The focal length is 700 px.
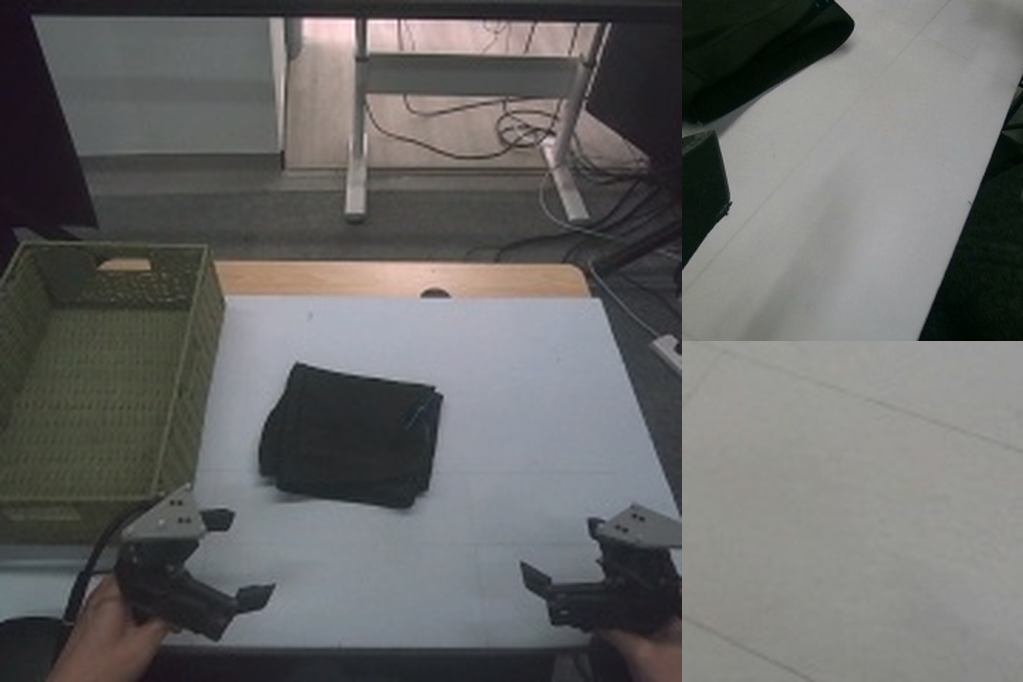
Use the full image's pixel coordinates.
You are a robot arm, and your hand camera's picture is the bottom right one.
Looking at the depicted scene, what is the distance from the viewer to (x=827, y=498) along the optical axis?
205mm

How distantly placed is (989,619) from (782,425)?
0.082 meters

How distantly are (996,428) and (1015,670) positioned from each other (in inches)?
3.11

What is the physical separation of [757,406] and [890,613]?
80 millimetres

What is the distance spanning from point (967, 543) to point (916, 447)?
35mm

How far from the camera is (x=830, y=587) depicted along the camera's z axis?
0.188 m

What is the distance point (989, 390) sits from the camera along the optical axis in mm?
240

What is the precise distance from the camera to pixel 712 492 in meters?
0.200

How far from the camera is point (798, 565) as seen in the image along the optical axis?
0.190 m

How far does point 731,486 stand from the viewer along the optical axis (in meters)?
0.202

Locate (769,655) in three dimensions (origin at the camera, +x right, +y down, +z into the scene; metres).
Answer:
(-0.020, 0.036, 0.173)

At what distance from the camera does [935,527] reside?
0.205 m

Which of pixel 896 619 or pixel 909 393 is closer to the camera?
pixel 896 619

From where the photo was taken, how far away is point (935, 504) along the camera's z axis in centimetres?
21.0

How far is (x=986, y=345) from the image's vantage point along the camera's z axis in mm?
253

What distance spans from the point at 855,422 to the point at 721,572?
0.223 feet

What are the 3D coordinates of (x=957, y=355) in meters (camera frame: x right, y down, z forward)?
(0.032, -0.051, 0.248)

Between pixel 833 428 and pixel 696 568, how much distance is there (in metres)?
0.065

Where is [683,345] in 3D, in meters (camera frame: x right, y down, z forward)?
(-0.057, -0.057, 0.234)
